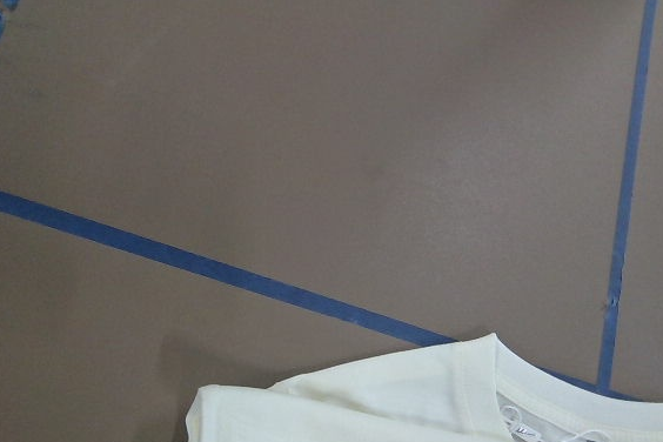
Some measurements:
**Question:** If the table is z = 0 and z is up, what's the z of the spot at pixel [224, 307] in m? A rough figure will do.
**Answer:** 0.00 m

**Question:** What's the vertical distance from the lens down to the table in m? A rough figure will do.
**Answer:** 0.29 m

